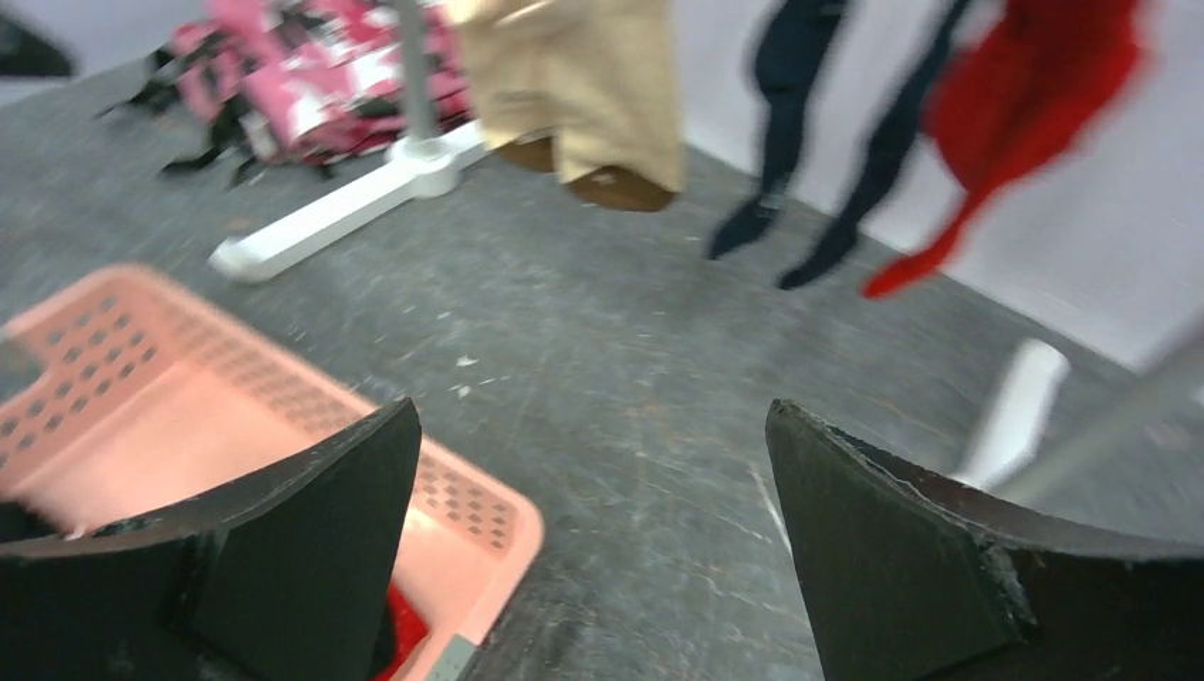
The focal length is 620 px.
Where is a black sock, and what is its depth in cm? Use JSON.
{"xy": [800, 31], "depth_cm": 24.6}
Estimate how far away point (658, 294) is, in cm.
50.0
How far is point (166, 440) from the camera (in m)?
0.369
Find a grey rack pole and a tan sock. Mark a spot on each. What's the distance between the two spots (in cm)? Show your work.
Grey rack pole: pixel (1164, 389), depth ≈ 26.5 cm
Tan sock: pixel (608, 63), depth ≈ 28.8 cm
Difference in the image plane ≈ 28.6 cm
Depth difference = 28.8 − 26.5 = 2.3 cm
Distance = √(difference in the image plane² + depth difference²) = √(28.6² + 2.3²) = 28.7 cm
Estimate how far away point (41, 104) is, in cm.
54.7
